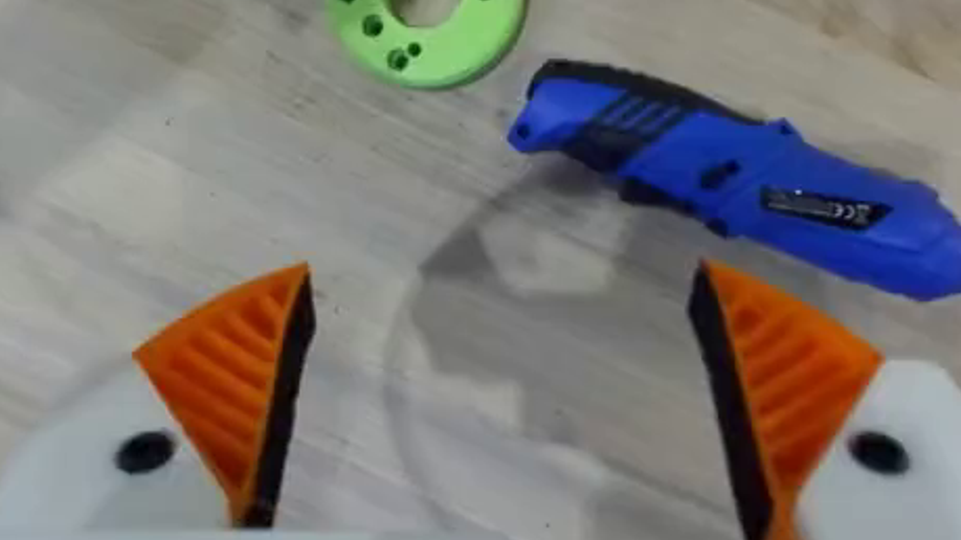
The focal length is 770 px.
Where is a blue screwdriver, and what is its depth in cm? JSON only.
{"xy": [750, 187], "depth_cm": 31.3}
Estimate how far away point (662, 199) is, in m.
0.348
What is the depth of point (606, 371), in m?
0.369
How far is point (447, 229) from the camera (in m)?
0.370
